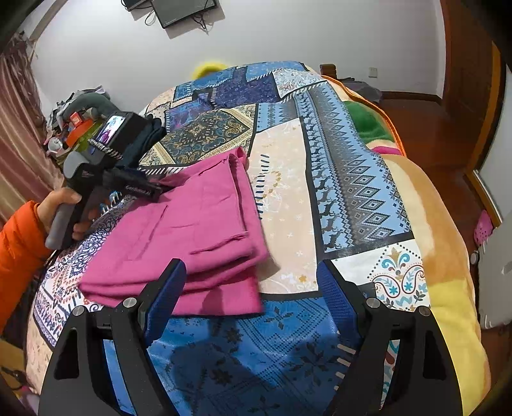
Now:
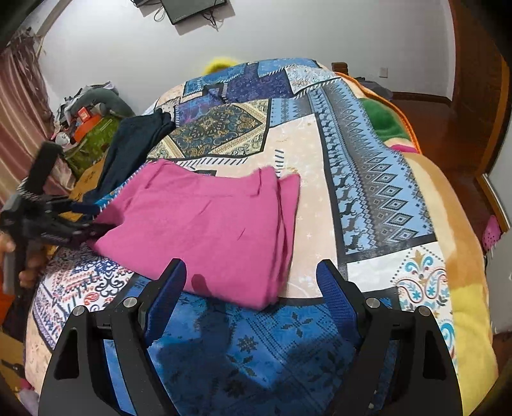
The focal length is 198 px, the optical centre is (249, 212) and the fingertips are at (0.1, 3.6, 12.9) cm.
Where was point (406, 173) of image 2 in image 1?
[384, 174]
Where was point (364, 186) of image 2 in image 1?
[343, 188]
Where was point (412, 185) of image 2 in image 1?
[389, 186]
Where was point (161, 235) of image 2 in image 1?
[155, 238]
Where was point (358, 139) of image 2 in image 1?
[341, 142]
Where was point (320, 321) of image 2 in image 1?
[300, 315]
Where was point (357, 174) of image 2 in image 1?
[336, 177]
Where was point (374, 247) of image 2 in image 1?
[351, 245]
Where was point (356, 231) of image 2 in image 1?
[334, 231]
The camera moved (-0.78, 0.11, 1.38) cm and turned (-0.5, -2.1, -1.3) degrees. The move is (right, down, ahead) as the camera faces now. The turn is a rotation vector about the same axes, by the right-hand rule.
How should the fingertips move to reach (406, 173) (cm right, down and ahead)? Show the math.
Match in image 1: (384, 174)
Lens distortion: too large to triangulate
Depth by eye ≈ 13.8 cm
Right of the camera ≈ 14.5 cm
Down from the camera ≈ -3.6 cm
From the fingertips = (right, down, depth) - fingertips = (14.5, -3.6, 13.8) - (0.1, 3.6, 12.9) = (14.4, -7.2, 0.9) cm
Between the fingers? no
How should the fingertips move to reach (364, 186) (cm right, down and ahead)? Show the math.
Match in image 1: (343, 188)
Lens distortion: too large to triangulate
Depth by eye ≈ 15.9 cm
Right of the camera ≈ 10.6 cm
Down from the camera ≈ -2.4 cm
From the fingertips = (right, down, depth) - fingertips = (10.6, -2.4, 15.9) - (0.1, 3.6, 12.9) = (10.5, -6.0, 3.0) cm
Between the fingers? no
